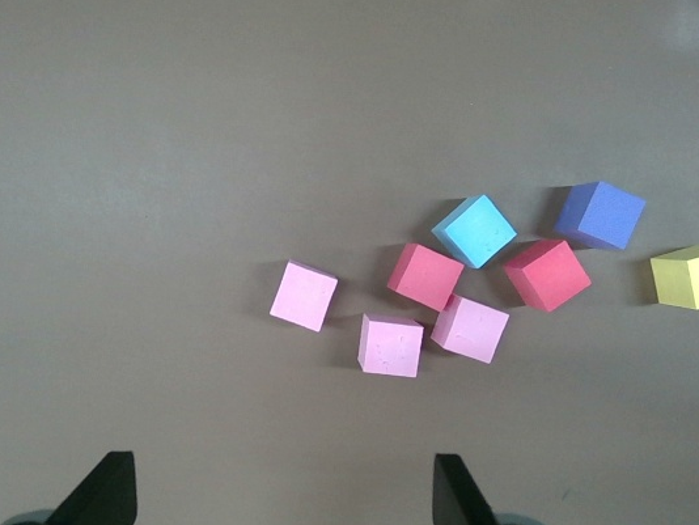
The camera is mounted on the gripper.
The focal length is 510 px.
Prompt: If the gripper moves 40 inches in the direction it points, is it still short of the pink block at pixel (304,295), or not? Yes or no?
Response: no

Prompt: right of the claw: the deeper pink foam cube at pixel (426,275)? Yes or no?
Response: yes

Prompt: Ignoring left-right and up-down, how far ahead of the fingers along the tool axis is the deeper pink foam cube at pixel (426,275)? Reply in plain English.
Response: The forward offset of the deeper pink foam cube at pixel (426,275) from the gripper's fingertips along the approach axis is 41.8 centimeters.

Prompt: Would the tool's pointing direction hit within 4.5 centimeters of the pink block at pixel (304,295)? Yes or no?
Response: yes

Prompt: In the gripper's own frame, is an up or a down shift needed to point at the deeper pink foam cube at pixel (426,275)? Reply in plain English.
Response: In gripper coordinates, pointing straight at the deeper pink foam cube at pixel (426,275) requires the gripper to move up.

